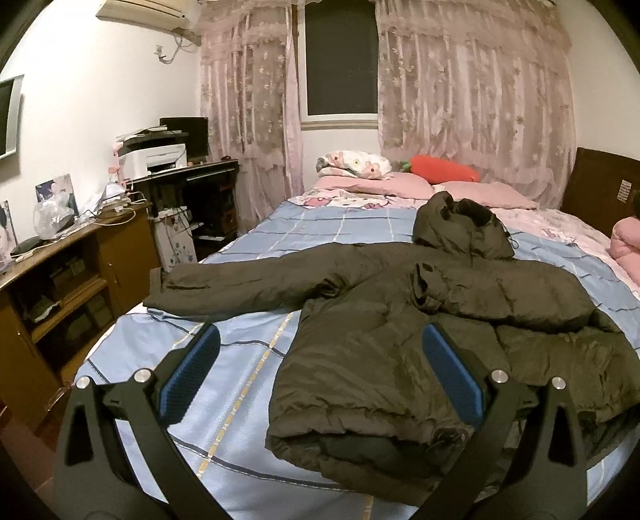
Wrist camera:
In this image, the depth of the spot at pixel (465, 321) is roughly 0.305m.
In this image, the depth of the spot at pixel (410, 323) is roughly 0.308m.
In this image, the depth of the spot at pixel (390, 237) is roughly 0.663m.
